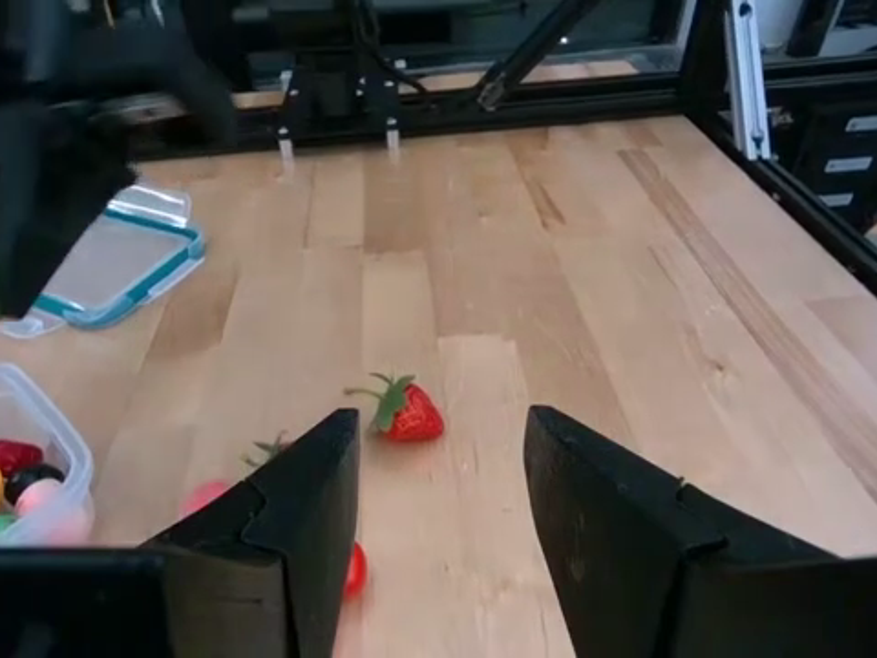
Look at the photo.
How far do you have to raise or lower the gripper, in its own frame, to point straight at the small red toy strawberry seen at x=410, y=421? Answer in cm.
down 8.9 centimetres

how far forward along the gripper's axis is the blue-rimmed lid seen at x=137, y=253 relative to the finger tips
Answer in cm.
35.9 centimetres

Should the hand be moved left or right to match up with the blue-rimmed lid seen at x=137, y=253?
left

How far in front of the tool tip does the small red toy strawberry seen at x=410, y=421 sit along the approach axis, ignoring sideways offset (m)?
0.173 metres

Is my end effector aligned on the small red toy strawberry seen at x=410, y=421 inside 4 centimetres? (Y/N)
N

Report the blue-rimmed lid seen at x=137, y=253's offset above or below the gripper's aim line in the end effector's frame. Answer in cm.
down 4.2 centimetres

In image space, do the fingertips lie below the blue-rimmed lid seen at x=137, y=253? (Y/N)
Y

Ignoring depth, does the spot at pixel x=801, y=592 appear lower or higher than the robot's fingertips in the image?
lower

